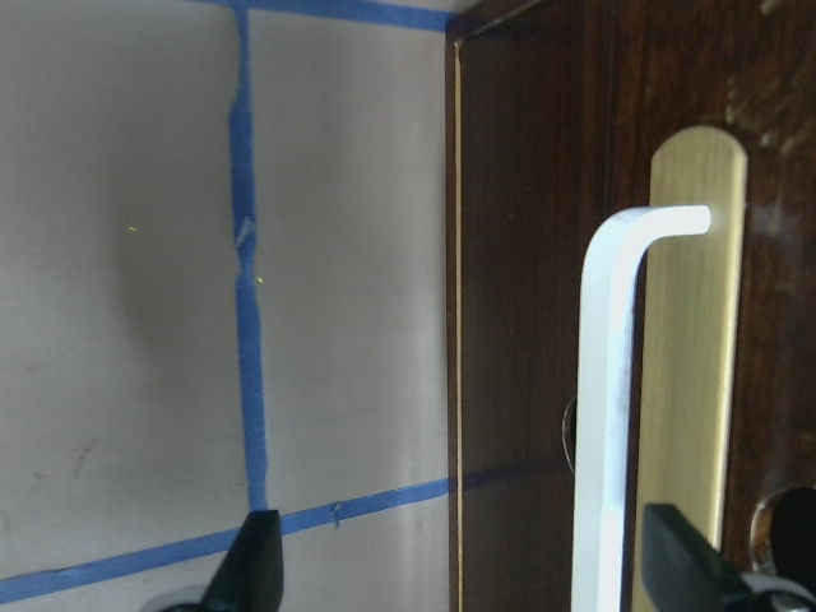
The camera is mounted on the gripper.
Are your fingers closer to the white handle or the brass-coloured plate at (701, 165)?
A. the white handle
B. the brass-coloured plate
A.
